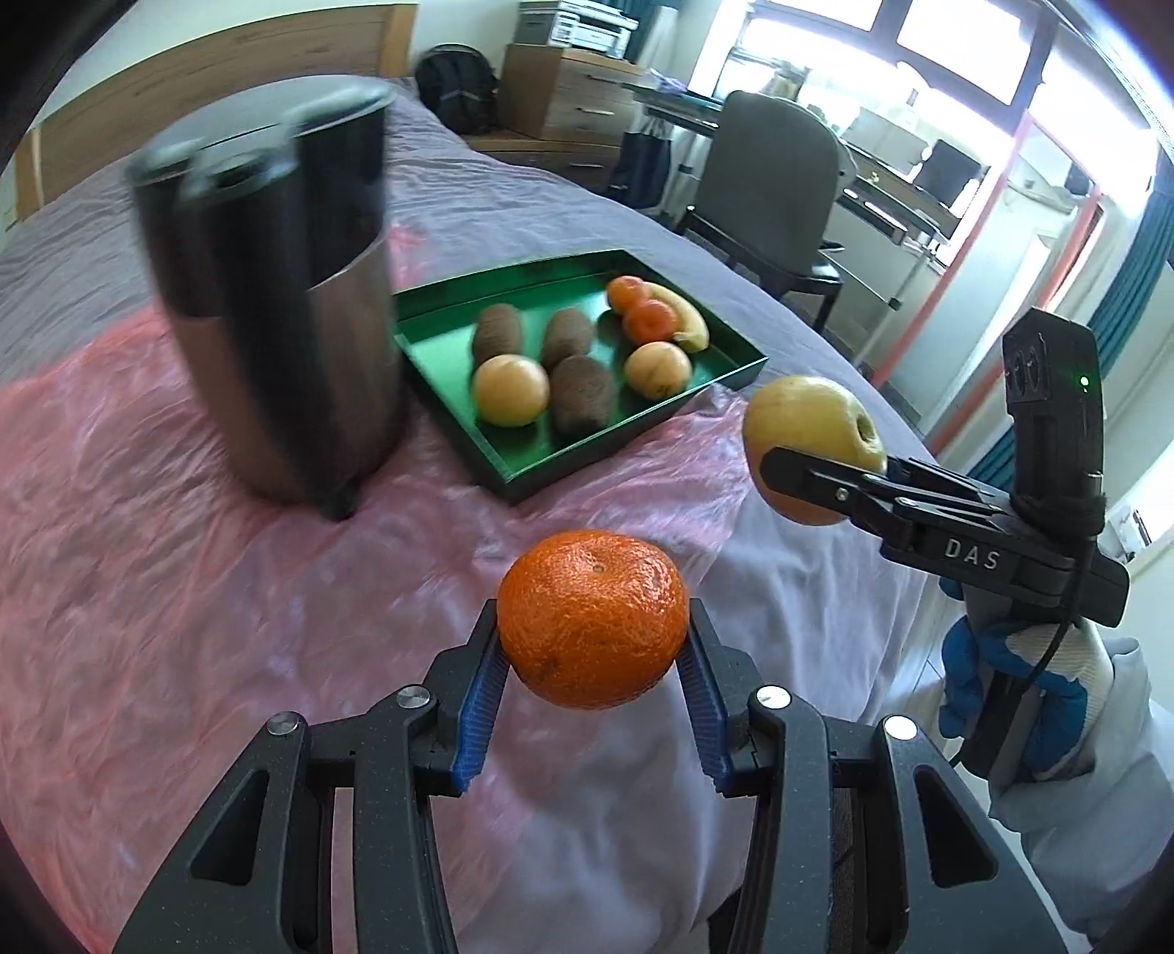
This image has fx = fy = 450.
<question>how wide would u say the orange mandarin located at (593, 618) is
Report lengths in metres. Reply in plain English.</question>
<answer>The orange mandarin located at (593, 618) is roughly 0.043 metres across.</answer>
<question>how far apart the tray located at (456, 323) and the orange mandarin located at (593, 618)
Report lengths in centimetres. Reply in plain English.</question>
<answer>The Euclidean distance from the tray located at (456, 323) to the orange mandarin located at (593, 618) measures 35.0 centimetres.</answer>
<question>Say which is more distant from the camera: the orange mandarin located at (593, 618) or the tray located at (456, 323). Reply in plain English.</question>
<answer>Comparing the orange mandarin located at (593, 618) with the tray located at (456, 323), the object at greater depth is the tray.</answer>
